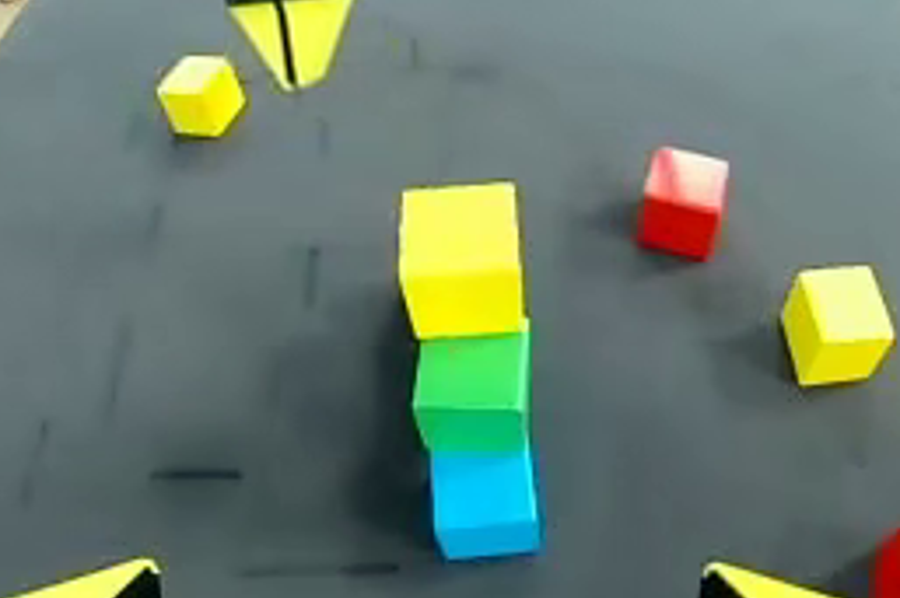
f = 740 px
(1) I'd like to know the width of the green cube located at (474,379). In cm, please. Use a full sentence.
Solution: To fit around the green cube located at (474,379), the fingers should spread 3.0cm.
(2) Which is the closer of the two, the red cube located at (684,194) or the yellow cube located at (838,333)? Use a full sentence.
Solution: Of the red cube located at (684,194) and the yellow cube located at (838,333), the one in front from the camera's view is the yellow cube.
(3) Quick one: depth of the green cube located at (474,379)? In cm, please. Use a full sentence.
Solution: The distance from the camera to the green cube located at (474,379) comes out to 19.5cm.
